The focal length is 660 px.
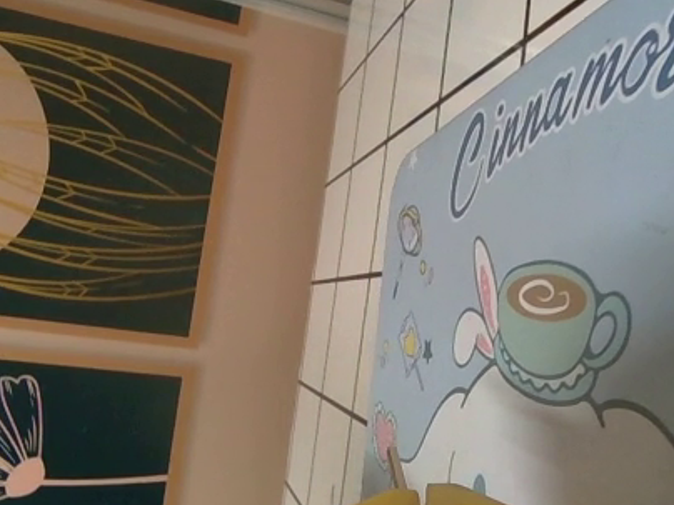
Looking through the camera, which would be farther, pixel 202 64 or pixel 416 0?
pixel 202 64

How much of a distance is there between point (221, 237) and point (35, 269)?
185 millimetres

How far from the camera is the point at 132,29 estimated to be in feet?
2.42

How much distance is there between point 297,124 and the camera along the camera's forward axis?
0.77 m

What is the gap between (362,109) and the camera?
58.0 centimetres

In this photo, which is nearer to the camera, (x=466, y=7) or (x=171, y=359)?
(x=466, y=7)

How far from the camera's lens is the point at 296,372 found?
2.417 ft

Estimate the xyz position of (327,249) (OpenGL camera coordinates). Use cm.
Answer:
(-0.7, 0.3, -63.0)

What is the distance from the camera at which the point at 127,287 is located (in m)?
0.72

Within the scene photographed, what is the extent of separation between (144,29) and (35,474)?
0.47 metres

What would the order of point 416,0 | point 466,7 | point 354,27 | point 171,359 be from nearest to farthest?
1. point 466,7
2. point 416,0
3. point 354,27
4. point 171,359

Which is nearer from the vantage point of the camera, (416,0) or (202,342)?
(416,0)

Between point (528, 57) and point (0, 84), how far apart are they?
597 mm

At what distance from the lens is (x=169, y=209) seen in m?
0.73

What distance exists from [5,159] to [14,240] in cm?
8.3

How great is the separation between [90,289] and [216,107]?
236 mm

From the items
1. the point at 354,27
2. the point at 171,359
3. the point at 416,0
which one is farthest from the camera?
the point at 171,359

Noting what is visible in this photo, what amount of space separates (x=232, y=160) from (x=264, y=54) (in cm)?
12.8

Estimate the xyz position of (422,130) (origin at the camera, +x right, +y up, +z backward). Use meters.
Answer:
(0.054, 0.076, -0.414)

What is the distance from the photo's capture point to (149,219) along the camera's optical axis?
0.73 meters

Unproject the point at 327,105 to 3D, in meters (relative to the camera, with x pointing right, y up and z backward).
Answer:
(-0.009, 0.169, -0.773)

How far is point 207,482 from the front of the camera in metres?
0.71

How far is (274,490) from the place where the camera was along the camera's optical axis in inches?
28.40
